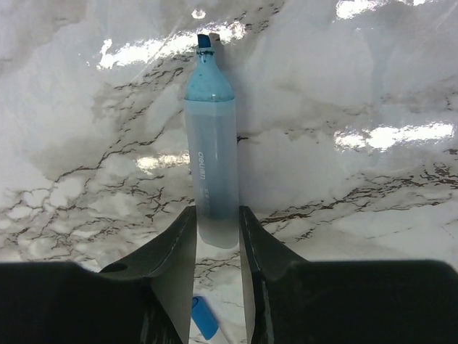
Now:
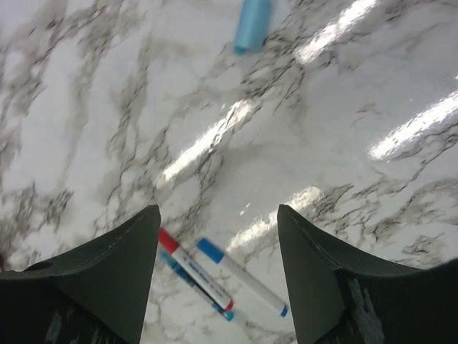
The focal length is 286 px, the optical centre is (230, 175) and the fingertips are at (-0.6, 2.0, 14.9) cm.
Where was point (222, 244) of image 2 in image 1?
[224, 316]
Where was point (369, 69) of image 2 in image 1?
out of view
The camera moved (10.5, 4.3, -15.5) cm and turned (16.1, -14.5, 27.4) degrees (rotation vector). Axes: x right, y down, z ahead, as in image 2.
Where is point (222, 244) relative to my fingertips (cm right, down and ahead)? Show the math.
Match in image 1: (224, 316)
Lens distortion: small
Without the rotation = (224, 316) rotated by (-16.1, 14.5, -27.4) degrees = (410, 409)
Parallax in x = 410 - 222 = 188 px
Pixels from centre = 410 - 230 = 180 px
Depth = (focal length · move right - pixels from centre · move ahead) / parallax = (286 · 10.5 - 180 · (-15.5)) / 188 = (3003 - (-2790)) / 188 = 5793 / 188 = 30.8 cm
Right of the camera = (x - centre x) · depth / focal length = (222 - 230) · 30.8 / 286 = -0.9 cm
Down from the camera = (y - centre y) · depth / focal length = (244 - 175) · 30.8 / 286 = 7.4 cm
From the fingertips = (right, down, depth) - fingertips = (-0.9, 7.4, 30.8) - (-0.6, 2.0, 14.9) = (-0.3, 5.4, 15.9) cm
Between the fingers? no
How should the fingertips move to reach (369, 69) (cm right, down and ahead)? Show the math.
Match in image 1: out of view, so can't triangulate
Estimated depth ≈ 22.2 cm
Right of the camera ≈ 10.9 cm
Down from the camera ≈ -8.4 cm
From the fingertips = (right, down, depth) - fingertips = (10.9, -8.4, 22.2) - (-0.6, 2.0, 14.9) = (11.5, -10.4, 7.3) cm
Between the fingers? no
